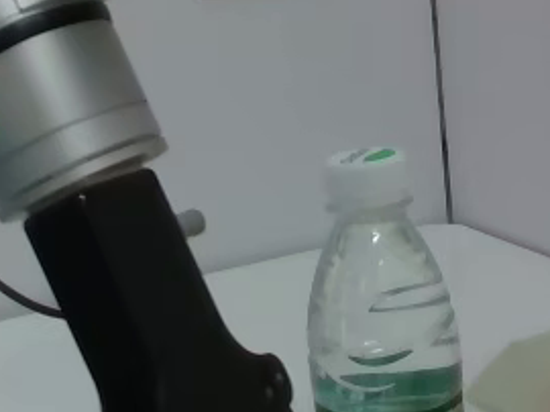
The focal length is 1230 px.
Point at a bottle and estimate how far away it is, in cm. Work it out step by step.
Position in the image: (381, 321)
Endpoints: (313, 380), (459, 368)
Span in the image = √((459 - 313)² + (380 - 368)²) = 146 px
True span ≈ 5.6 cm
Distance = focal length × true span / span in the image = 1230 × 5.6 / 146 = 47.2 cm
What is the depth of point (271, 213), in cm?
97.4
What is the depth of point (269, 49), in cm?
93.9
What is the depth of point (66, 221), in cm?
37.1
